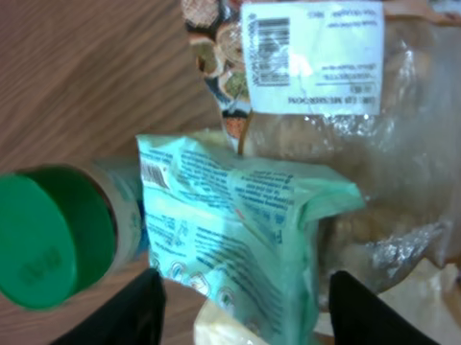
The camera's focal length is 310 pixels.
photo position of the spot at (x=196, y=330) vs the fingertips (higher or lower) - lower
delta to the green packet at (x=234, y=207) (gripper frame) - left by 1 centimetre, up by 1 centimetre, forward by 3 centimetres
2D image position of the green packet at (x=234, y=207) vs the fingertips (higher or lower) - higher
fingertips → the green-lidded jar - 9 centimetres
